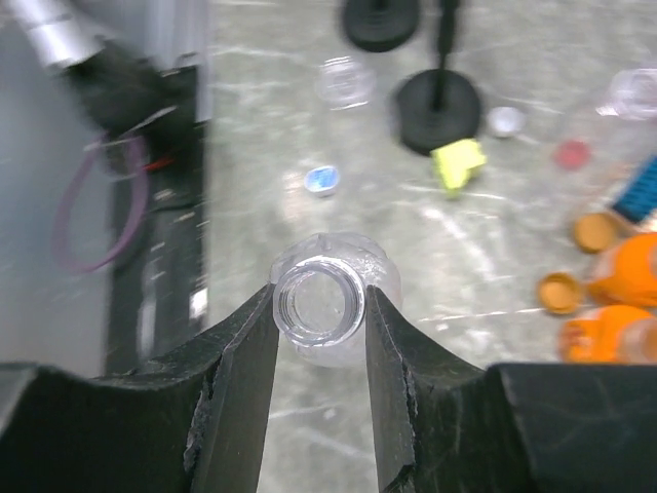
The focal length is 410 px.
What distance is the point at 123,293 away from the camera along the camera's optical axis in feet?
1.534

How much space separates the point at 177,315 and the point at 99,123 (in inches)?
8.40

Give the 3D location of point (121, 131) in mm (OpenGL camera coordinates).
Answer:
(-215, 113, -402)

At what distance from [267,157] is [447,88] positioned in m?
0.219

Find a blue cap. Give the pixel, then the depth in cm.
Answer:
[321, 180], 46.4 cm

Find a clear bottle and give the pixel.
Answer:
[326,252]

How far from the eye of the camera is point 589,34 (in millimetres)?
467

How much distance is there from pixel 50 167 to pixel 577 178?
64.8cm

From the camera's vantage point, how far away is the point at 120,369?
0.444 meters

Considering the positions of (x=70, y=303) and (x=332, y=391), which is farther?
(x=70, y=303)

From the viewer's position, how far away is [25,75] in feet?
1.924

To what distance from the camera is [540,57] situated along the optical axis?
0.469m

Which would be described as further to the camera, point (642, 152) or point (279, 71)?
point (279, 71)

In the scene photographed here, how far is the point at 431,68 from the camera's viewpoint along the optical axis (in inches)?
19.20

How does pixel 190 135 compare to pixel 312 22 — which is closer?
pixel 190 135

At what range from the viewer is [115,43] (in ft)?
1.252

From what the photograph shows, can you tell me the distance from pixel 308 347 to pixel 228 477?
0.205ft

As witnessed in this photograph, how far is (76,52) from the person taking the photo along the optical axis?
1.173ft

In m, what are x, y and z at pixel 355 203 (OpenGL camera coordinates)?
(0.022, 0.046, -0.457)
